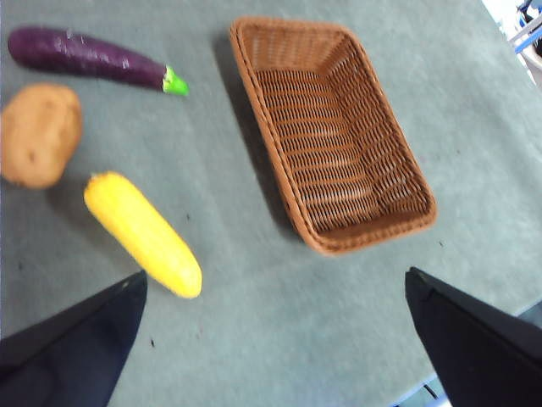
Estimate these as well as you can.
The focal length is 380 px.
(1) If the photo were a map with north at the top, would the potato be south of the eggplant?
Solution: Yes.
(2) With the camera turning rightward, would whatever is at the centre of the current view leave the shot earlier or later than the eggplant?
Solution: Later.
